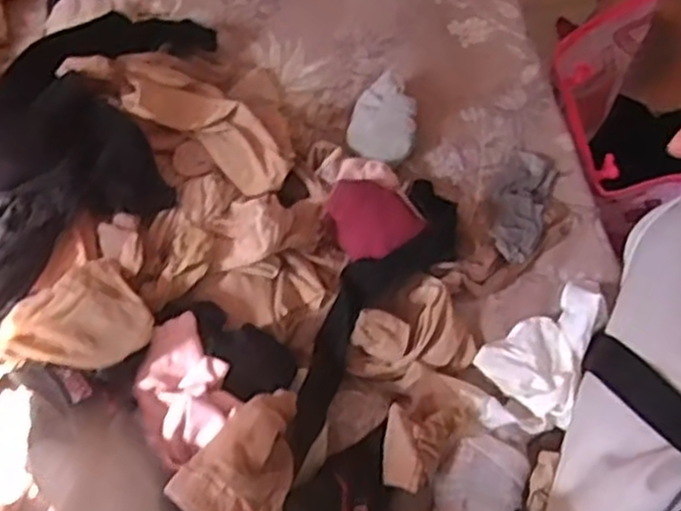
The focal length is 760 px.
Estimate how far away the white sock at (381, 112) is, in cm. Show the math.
Endpoints: (389, 70), (389, 164)
True size ≈ 8.3 cm
Apparent size = 164 − 70 = 94 px
Distance from the camera = focal length × true size / apparent size = 760 × 8.3 / 94 = 67.1 cm
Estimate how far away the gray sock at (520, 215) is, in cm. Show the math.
Endpoints: (541, 153), (510, 264)
True size ≈ 10.1 cm
Apparent size = √((541 − 510)² + (264 − 153)²) = 115 px
Distance from the camera = focal length × true size / apparent size = 760 × 10.1 / 115 = 66.7 cm
